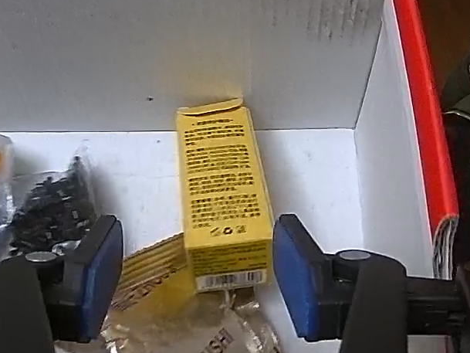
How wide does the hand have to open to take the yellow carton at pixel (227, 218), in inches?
1.2 inches.
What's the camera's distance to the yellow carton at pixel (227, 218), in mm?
199 millimeters.
